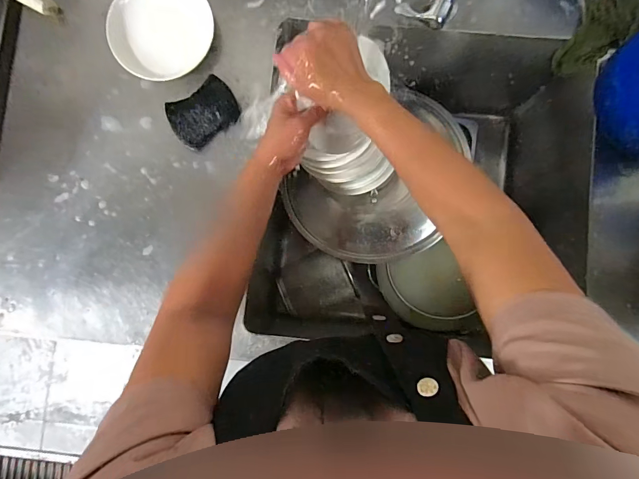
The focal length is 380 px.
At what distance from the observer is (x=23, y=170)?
53.8 centimetres

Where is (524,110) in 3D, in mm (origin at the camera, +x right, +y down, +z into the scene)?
(387, -243, 710)

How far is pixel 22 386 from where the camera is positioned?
53.37 inches

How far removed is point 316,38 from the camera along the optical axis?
40.4 centimetres

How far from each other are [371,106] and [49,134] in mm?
467

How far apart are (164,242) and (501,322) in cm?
42.7

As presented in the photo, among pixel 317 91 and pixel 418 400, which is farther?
pixel 317 91

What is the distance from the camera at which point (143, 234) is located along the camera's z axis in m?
0.517

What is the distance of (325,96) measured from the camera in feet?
1.361

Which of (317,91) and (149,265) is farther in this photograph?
(149,265)

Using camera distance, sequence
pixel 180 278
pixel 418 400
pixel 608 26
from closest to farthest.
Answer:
pixel 418 400 → pixel 180 278 → pixel 608 26

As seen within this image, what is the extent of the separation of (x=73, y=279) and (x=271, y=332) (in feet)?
1.024

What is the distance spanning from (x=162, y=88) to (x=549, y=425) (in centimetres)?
57.5

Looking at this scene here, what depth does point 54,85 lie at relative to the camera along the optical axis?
21.56 inches

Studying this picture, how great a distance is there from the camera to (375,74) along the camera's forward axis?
0.475m

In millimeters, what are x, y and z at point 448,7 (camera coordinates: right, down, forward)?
(173, -311, 505)

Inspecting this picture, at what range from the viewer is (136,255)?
0.515 m

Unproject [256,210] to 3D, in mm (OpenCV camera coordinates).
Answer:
(-72, -33, 427)

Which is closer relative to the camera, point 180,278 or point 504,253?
point 504,253

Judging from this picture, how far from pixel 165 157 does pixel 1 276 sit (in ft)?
0.916

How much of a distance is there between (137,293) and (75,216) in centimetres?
14.3

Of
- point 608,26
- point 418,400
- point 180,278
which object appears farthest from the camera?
point 608,26

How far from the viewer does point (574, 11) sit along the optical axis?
21.04 inches
